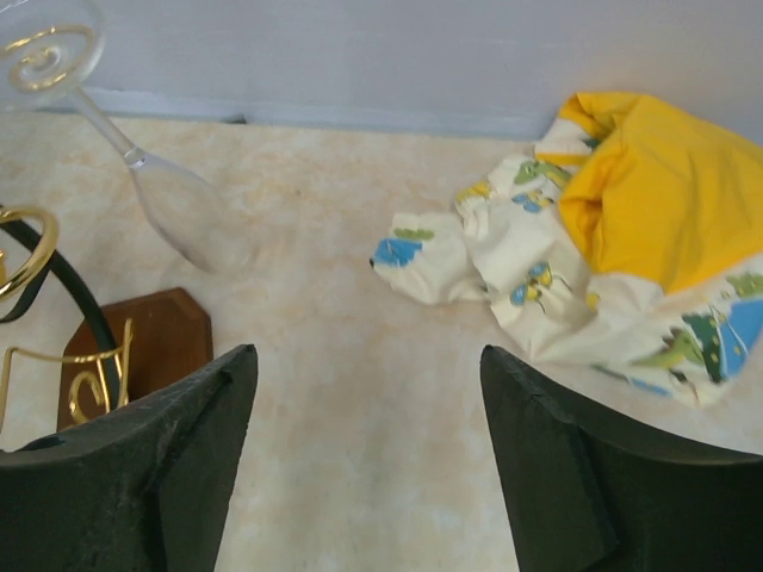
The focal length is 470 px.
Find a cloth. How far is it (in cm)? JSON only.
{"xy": [608, 243], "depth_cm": 30.6}
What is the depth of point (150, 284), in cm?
44.9
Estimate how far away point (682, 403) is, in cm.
34.4
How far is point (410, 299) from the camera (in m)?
0.406
